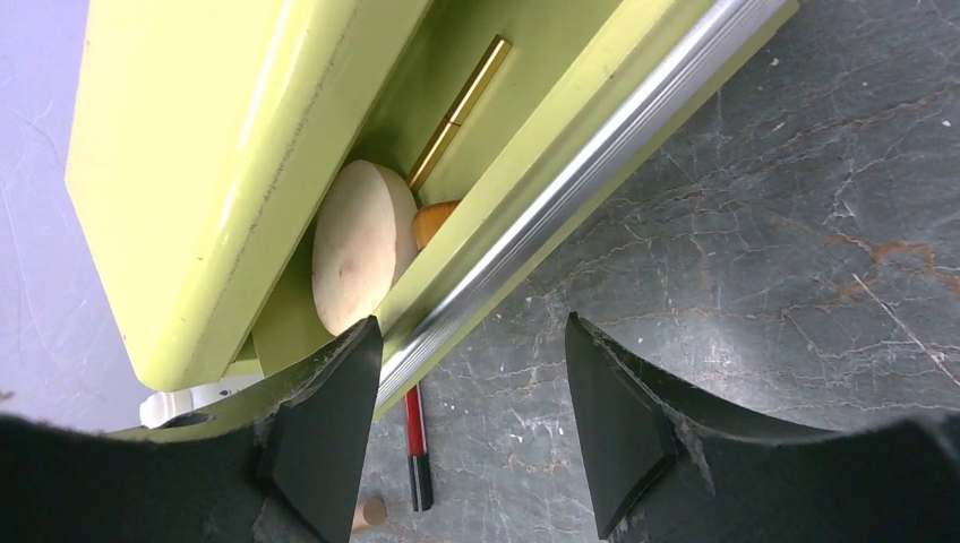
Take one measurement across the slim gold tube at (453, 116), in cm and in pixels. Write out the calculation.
True span: about 7.8 cm
Endpoints: (409, 186), (505, 38)
Span in the image = sqrt((505 - 409)^2 + (186 - 38)^2) = 176 px
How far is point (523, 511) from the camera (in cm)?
29.1
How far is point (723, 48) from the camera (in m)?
0.101
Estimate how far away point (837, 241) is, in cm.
18.6
